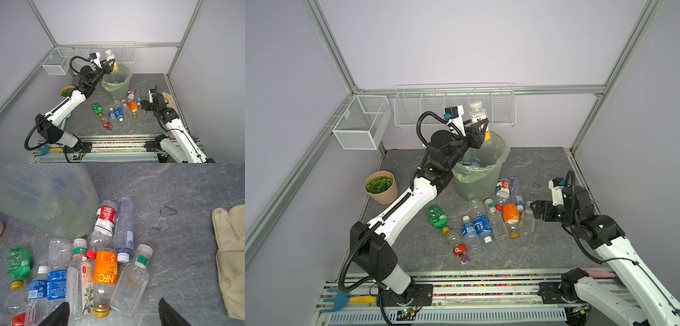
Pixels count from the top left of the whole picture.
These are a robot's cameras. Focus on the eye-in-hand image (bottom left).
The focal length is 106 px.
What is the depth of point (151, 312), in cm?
25.8
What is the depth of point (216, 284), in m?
0.241
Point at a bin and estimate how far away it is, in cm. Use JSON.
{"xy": [40, 198], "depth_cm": 20.2}
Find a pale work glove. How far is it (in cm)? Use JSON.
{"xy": [239, 258], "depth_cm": 23.0}
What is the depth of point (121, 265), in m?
0.312
